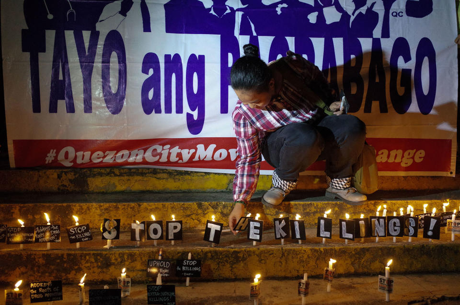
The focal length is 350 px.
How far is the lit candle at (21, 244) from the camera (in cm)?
271.3
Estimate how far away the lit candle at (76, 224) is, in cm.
280.5
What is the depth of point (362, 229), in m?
2.842
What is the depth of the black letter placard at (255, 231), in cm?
277.1
